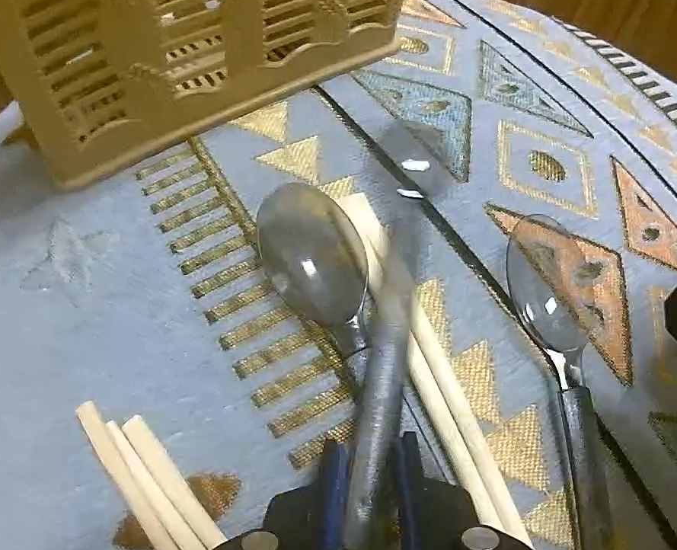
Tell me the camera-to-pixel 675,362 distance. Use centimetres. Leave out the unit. 14.7
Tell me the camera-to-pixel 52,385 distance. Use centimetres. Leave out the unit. 13.5
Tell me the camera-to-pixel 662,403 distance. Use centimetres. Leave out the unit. 13.9
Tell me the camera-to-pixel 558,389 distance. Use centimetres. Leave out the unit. 14.1
